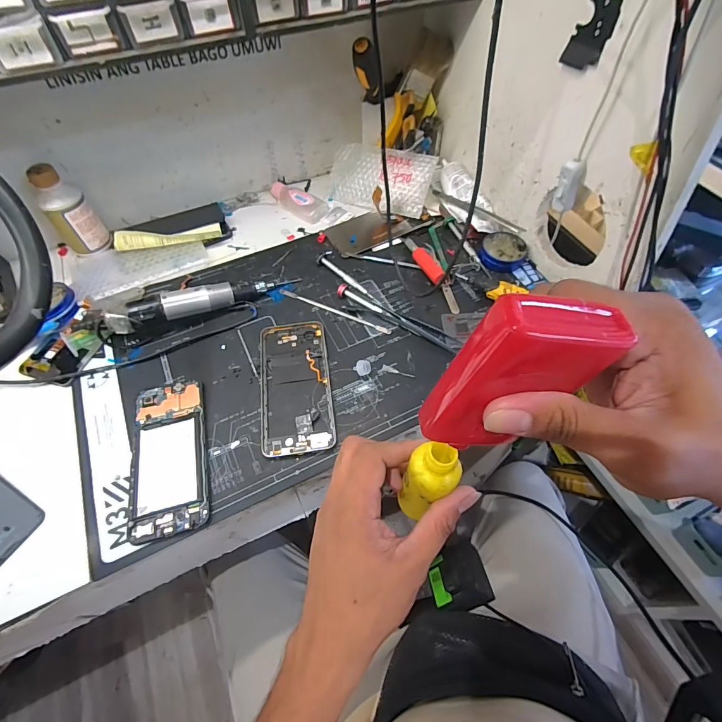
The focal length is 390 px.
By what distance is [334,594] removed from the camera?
244 millimetres

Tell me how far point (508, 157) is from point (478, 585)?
1.807 ft

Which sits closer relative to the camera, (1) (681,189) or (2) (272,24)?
(1) (681,189)

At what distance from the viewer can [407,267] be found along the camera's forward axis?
53.9 centimetres

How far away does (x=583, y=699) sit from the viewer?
0.347 meters

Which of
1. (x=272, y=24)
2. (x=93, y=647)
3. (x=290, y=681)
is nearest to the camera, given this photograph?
(x=290, y=681)

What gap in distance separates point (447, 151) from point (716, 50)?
1.184ft

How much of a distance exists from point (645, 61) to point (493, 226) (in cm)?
23.5

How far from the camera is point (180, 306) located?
1.517ft

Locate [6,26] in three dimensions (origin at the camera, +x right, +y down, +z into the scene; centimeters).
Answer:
(-28.6, -26.9, 31.1)

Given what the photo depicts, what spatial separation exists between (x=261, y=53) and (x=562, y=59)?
357mm

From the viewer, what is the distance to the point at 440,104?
1.902ft

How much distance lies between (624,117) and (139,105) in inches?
21.57

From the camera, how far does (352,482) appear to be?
0.864 ft

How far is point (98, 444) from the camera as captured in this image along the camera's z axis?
0.405m

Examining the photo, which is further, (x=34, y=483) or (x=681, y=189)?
(x=34, y=483)

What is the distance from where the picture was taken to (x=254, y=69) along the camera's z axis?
505mm

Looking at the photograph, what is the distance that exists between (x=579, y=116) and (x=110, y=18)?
0.451m

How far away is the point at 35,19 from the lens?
31.6 cm

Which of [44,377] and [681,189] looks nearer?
[681,189]

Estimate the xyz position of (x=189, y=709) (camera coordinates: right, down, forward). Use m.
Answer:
(-0.388, 0.790, 0.876)

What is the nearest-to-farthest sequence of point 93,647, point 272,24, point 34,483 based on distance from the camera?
point 272,24 < point 34,483 < point 93,647

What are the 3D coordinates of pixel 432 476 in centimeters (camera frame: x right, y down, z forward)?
(4.7, 7.6, 25.4)
